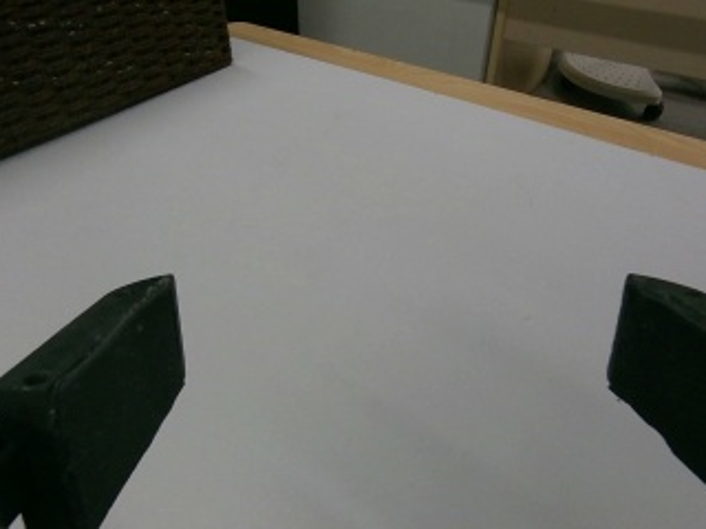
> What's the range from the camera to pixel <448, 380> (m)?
~0.232 m.
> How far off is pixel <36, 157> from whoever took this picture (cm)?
~39.6 cm.
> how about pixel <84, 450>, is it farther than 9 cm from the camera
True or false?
False.
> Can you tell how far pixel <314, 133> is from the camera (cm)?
~41.6 cm.
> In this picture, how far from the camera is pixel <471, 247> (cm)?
~30.2 cm.
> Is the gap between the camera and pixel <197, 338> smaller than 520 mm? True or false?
True.
